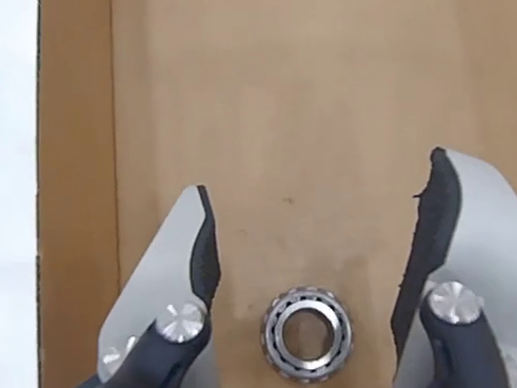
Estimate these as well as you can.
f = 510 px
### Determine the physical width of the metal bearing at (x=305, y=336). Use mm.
Around 35 mm.

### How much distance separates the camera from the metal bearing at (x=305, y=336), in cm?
Around 19.8 cm.

